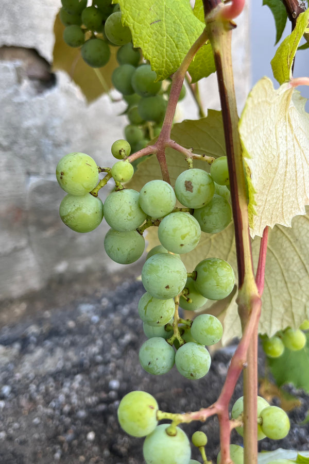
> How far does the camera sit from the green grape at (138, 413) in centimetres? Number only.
18.3
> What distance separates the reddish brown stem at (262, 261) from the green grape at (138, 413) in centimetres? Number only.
7.6
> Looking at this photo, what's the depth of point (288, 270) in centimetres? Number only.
28.4
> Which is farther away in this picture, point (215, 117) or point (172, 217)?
point (215, 117)
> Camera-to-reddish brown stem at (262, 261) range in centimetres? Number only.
21.4
